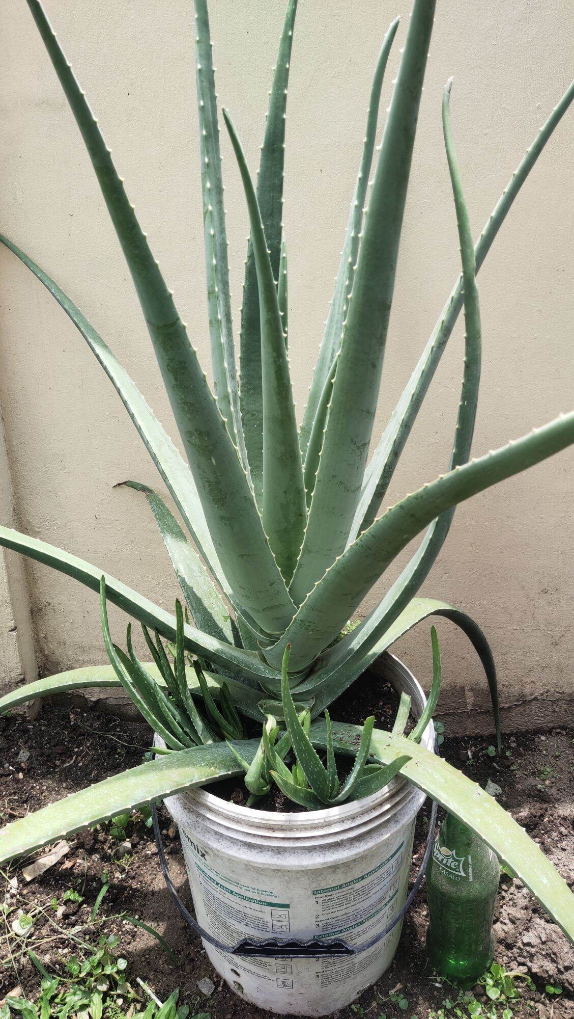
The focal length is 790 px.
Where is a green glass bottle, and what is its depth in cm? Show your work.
Location: (461, 902)
Opposite edges: (457, 818), (461, 981)
Span in pixels = sqrt((461 - 457)**2 + (981 - 818)**2) = 163 px
Physical span ~ 18.2 cm
Depth = focal length * physical span / span in pixels = 790 * 18.2 / 163 = 88.2 cm
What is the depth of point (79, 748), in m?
1.25
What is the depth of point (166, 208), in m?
1.03
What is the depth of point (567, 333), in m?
1.08
